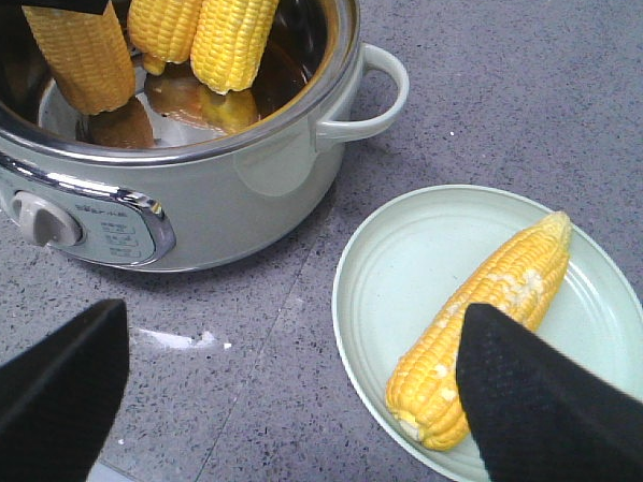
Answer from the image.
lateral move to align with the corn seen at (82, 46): Left: 13 cm.
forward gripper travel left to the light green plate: 24 cm.
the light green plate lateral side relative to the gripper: Right.
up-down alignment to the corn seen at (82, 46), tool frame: Up: 5 cm.
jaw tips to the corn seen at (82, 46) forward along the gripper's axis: 23 cm.
